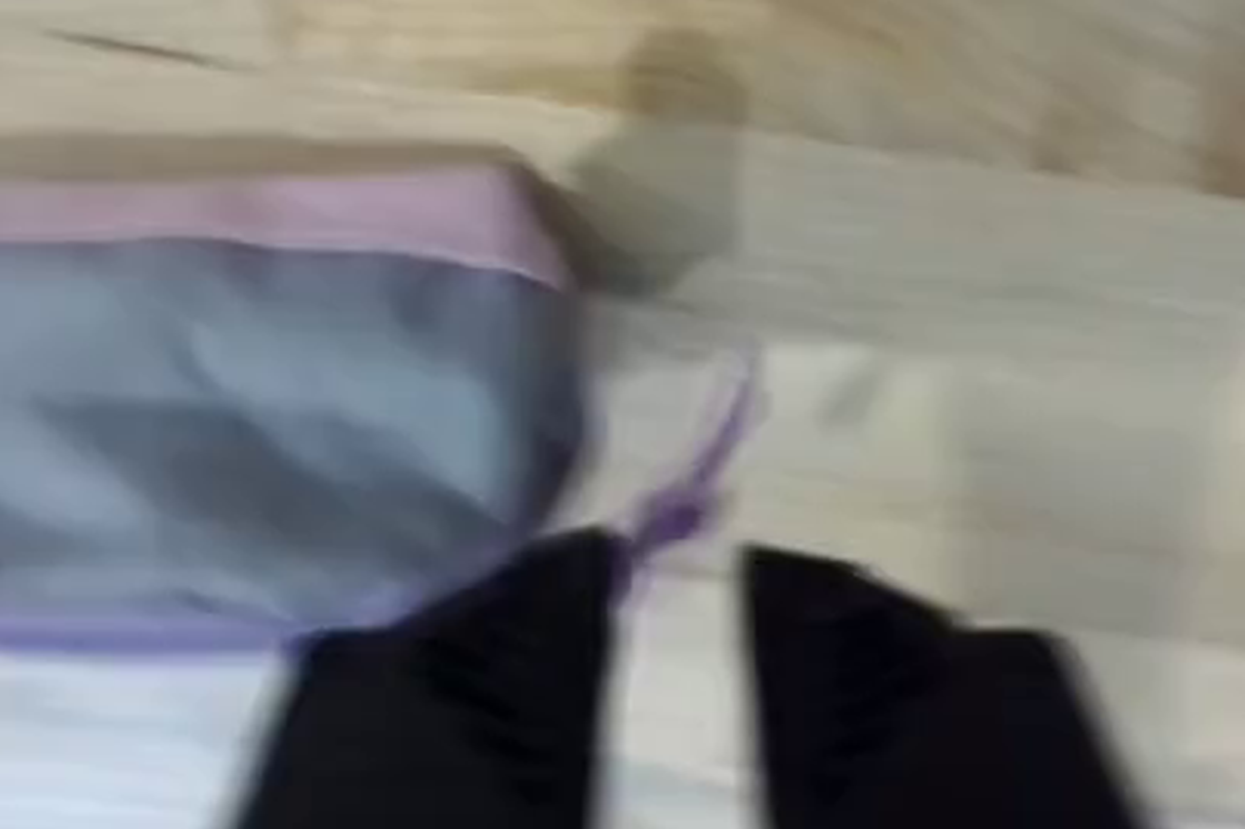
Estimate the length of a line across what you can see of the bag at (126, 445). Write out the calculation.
Actual size ≈ 9.5 cm
Opposite edges: (120, 184), (131, 650)
Apparent size = sqrt((131 - 120)^2 + (650 - 184)^2) = 466 px
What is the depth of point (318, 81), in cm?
22.6
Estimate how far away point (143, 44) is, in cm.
22.3
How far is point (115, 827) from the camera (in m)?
0.436
